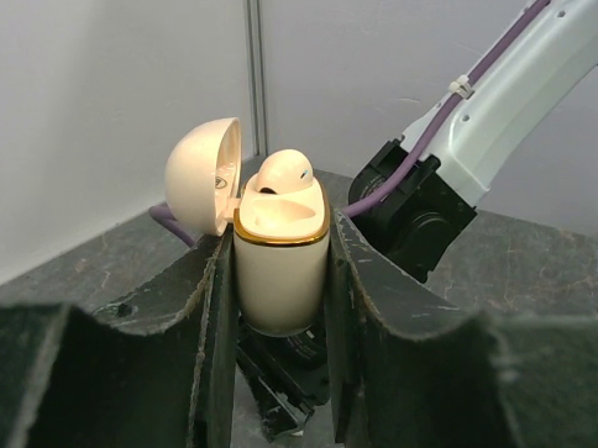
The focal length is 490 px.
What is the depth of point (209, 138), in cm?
11.3
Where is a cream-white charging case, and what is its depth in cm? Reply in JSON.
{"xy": [281, 230], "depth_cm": 10.5}
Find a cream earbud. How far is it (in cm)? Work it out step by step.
Location: (287, 169)
Opposite edges: (258, 172), (311, 172)
Apparent size = 311 - 258 = 53 px
Real size: about 1.4 cm
Depth = focal length * real size / apparent size = 490 * 1.4 / 53 = 12.9 cm
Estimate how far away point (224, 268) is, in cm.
10.0
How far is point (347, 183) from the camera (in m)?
0.971
